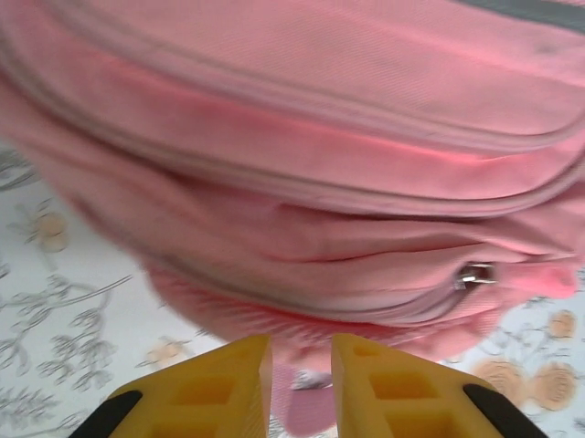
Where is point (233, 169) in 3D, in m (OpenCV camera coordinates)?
(-0.021, -0.017, 0.118)

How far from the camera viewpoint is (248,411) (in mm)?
67

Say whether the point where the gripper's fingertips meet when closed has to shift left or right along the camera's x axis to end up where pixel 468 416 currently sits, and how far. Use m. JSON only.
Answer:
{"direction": "right", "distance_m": 0.026}

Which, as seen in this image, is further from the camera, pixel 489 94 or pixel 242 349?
pixel 489 94

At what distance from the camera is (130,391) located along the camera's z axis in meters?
0.07

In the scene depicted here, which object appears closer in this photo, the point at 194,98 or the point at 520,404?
the point at 194,98

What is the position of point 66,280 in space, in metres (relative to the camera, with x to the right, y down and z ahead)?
(-0.105, 0.028, 0.162)

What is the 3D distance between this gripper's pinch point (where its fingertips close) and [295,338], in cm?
3.2

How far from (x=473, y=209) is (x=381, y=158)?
0.04 metres

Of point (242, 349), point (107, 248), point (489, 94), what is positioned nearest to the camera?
point (242, 349)

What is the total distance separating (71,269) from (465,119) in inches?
6.98

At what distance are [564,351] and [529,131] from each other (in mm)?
156

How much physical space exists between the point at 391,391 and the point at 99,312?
0.476 ft

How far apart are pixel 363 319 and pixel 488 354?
124mm

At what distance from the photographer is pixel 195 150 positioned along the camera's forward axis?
0.379ft

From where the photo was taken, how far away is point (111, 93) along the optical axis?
11.0 centimetres

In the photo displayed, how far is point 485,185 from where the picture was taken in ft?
0.46

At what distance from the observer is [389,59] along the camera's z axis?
117 mm

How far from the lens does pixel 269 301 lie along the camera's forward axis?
0.12m

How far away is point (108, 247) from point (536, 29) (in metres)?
0.20

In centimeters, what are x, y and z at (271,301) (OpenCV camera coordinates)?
(-0.8, 2.8, 12.2)

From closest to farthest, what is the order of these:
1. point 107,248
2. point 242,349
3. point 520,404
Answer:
point 242,349 → point 107,248 → point 520,404

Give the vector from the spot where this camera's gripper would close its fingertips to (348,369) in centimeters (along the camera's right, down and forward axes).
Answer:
(0.9, -0.3, -1.8)

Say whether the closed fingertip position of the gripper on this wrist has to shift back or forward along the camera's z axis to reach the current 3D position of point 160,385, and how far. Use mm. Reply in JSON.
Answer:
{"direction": "back", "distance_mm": 27}

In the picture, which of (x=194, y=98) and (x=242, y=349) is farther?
(x=194, y=98)

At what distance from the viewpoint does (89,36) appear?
106mm

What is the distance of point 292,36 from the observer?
0.11m
